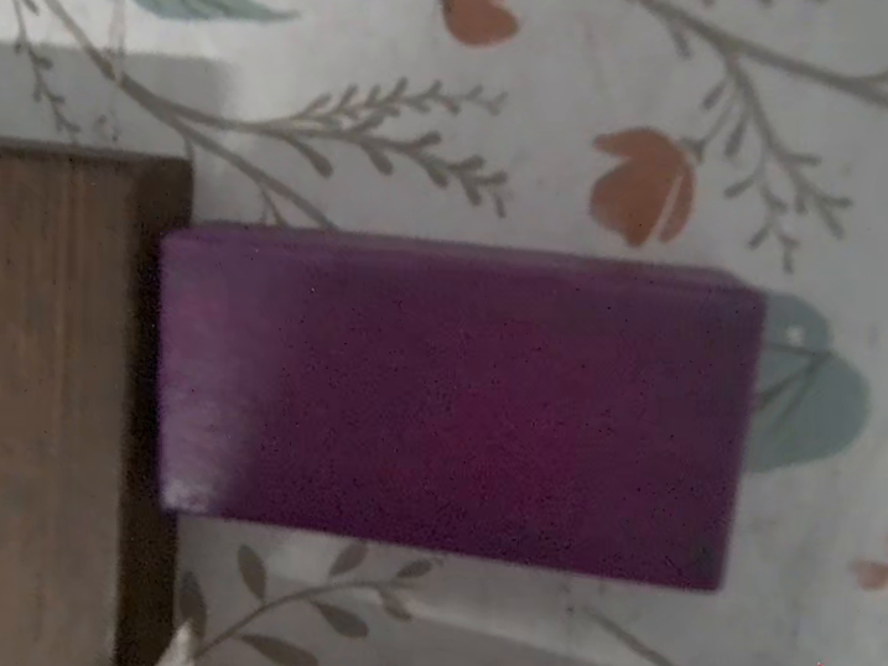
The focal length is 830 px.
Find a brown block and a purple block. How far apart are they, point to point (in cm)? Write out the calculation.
Brown block: at (34, 526), depth ≈ 9.4 cm
Purple block: at (413, 393), depth ≈ 8.3 cm
Gap across the image ≈ 4.5 cm
Depth gap = 9.4 − 8.3 = 1.1 cm
Total distance = √(gap across the image² + depth gap²) = √(4.5² + 1.1²) = 4.6 cm
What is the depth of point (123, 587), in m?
0.095
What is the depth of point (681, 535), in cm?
8.1
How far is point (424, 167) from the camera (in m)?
0.093
